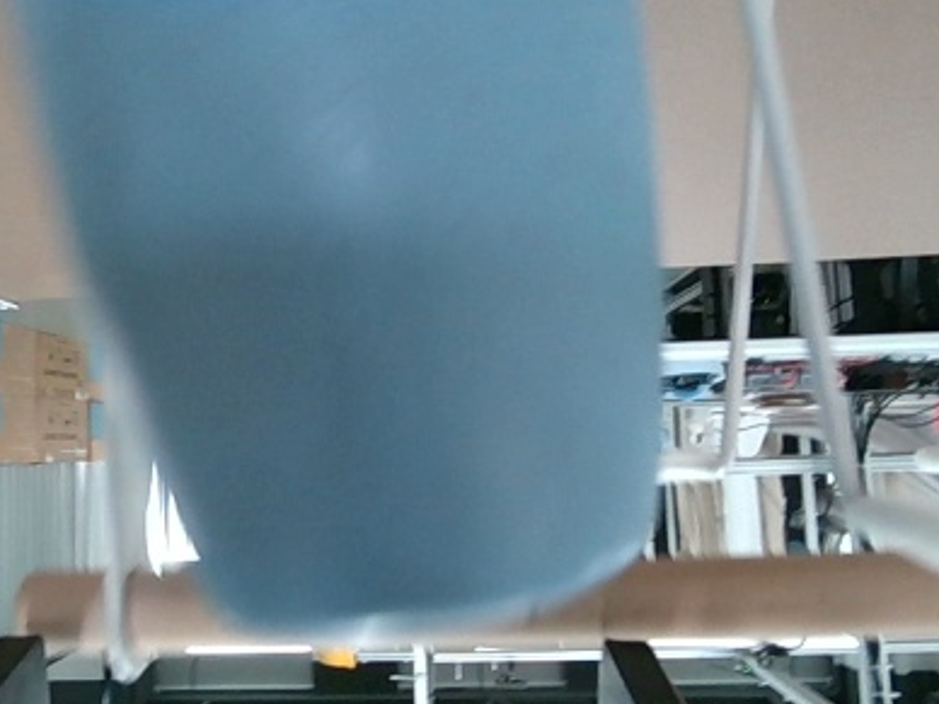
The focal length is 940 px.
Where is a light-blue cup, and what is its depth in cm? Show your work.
Position in the image: (327, 185)
Opposite edges: (70, 209), (650, 116)
Size in the image = √((650 - 70)² + (209 - 116)²) = 587 px
True size ≈ 6.7 cm
Depth = focal length × true size / size in the image = 940 × 6.7 / 587 = 10.7 cm
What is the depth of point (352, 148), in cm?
9.9
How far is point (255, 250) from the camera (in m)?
0.101
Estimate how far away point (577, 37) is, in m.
0.104
